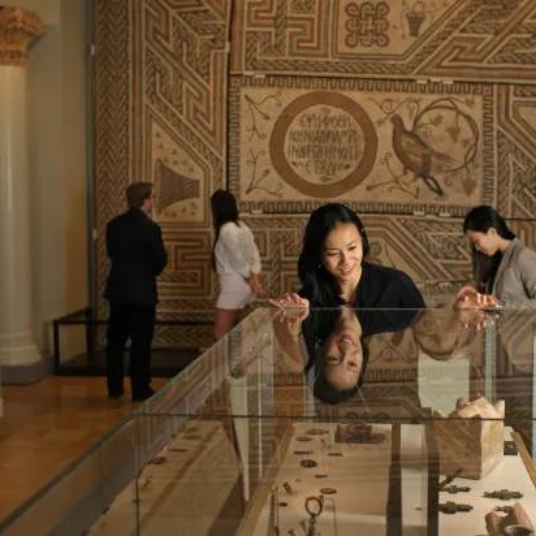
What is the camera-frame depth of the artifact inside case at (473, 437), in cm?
177.7
